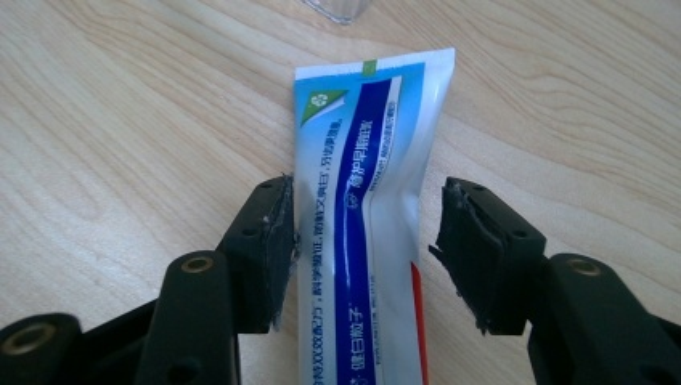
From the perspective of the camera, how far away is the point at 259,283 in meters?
0.075

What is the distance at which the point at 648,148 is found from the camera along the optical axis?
0.485ft

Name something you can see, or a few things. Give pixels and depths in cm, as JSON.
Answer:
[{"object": "tube", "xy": [362, 217], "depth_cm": 9.9}]

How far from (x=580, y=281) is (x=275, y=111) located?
4.33 inches

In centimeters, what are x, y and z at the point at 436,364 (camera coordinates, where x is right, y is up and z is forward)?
(3.4, -6.0, 12.2)

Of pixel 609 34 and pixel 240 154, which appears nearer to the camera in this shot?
pixel 240 154

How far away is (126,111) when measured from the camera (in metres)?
0.129

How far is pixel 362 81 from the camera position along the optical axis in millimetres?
122

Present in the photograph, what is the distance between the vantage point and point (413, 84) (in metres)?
0.112

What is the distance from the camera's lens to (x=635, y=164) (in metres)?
0.146

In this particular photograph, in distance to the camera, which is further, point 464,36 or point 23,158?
point 464,36

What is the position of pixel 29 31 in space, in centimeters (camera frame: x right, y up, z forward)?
(-11.7, 6.2, 13.2)

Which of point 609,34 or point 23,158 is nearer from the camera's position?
point 23,158

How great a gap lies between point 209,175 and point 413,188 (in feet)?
0.244

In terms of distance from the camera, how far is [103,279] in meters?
0.117

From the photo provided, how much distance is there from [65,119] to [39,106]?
11 mm

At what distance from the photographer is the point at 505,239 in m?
0.074

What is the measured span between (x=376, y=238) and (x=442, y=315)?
4.9 cm
